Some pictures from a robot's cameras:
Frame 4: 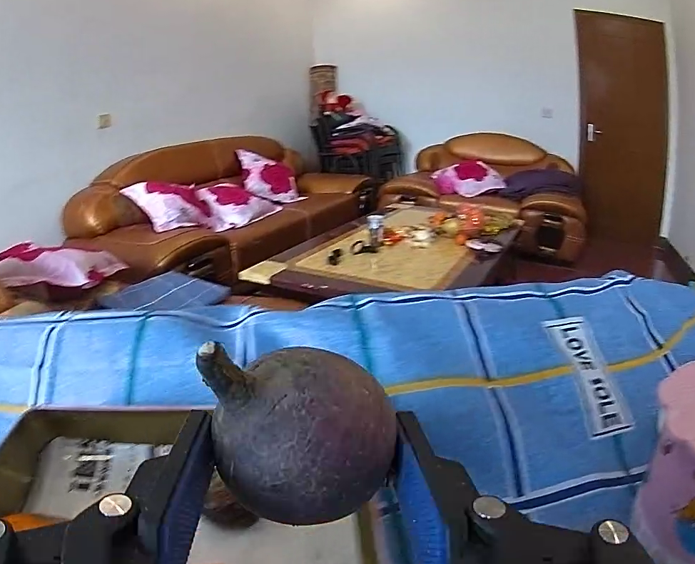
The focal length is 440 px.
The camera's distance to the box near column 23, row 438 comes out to 0.192 m.
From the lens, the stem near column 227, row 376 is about 0.092 m away.
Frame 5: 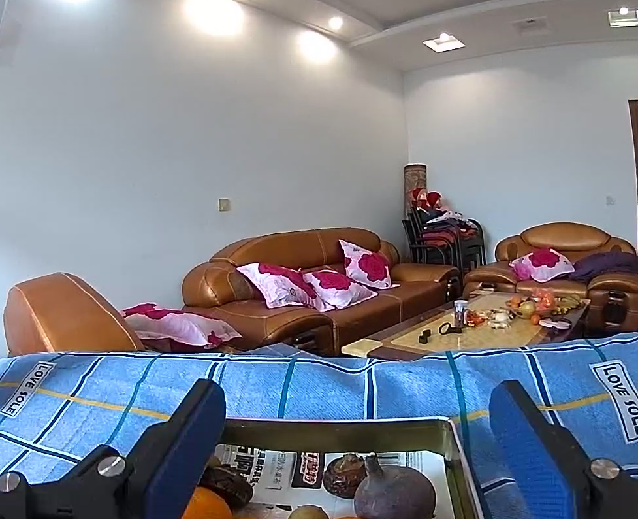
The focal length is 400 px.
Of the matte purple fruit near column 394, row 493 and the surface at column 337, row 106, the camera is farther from the surface at column 337, row 106.
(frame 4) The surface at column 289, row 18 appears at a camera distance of 3.672 m.
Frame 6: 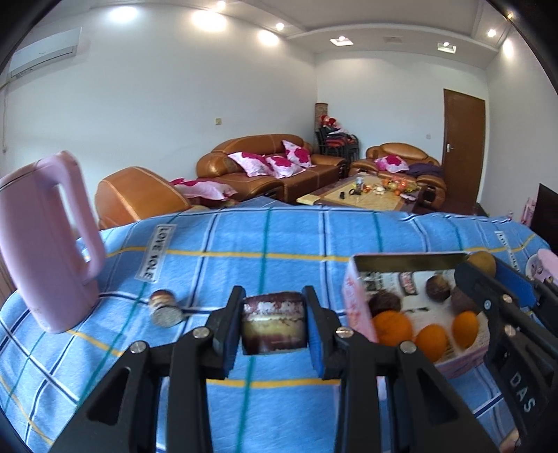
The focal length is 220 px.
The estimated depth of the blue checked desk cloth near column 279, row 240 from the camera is 0.276 m.
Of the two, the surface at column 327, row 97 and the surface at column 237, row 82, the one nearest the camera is the surface at column 237, row 82.
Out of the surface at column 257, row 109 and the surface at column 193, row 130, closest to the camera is the surface at column 193, row 130.
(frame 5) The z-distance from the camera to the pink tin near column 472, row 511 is 0.173 m.
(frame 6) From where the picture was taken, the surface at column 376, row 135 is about 3.315 m away.
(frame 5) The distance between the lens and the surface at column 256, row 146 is 3.001 m.
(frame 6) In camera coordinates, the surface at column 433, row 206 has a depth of 2.310 m.
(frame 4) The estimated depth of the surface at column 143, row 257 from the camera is 1.730 m.
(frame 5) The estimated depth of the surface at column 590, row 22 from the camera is 2.628 m.
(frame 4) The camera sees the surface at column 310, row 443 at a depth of 0.090 m.
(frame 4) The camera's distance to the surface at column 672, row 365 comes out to 0.255 m.
